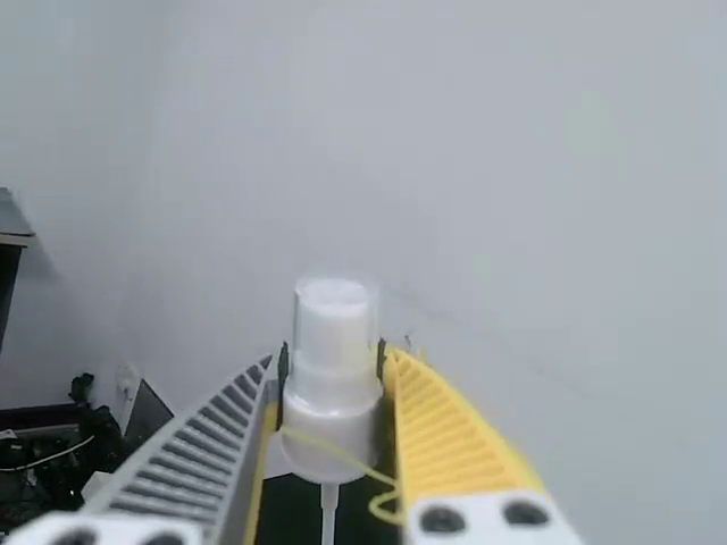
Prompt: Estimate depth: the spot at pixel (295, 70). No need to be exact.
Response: 73 centimetres

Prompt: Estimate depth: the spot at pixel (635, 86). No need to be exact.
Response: 44 centimetres

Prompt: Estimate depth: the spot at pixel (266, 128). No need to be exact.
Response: 77 centimetres

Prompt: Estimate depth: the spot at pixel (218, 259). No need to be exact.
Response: 85 centimetres

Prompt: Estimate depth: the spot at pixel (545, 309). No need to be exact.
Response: 49 centimetres

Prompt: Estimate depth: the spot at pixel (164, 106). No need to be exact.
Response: 95 centimetres

